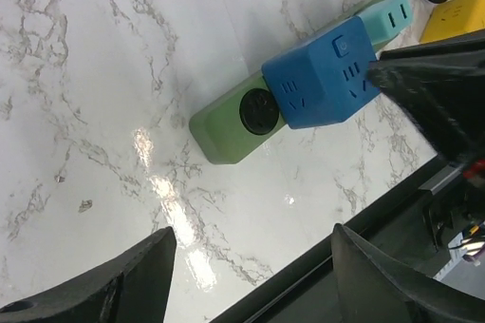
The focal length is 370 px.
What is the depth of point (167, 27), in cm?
28.3
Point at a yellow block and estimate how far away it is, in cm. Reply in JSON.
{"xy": [471, 12], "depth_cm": 40.5}
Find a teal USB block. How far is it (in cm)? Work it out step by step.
Position in the image: (386, 17)
Edges: (379, 2), (397, 34)
Apparent size = √((397 - 379)² + (34 - 2)²) = 37 px
Real size ≈ 3.1 cm
Depth = focal length · real size / apparent size = 370 · 3.1 / 37 = 31.0 cm
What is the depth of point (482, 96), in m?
0.179
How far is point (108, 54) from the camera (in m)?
0.262
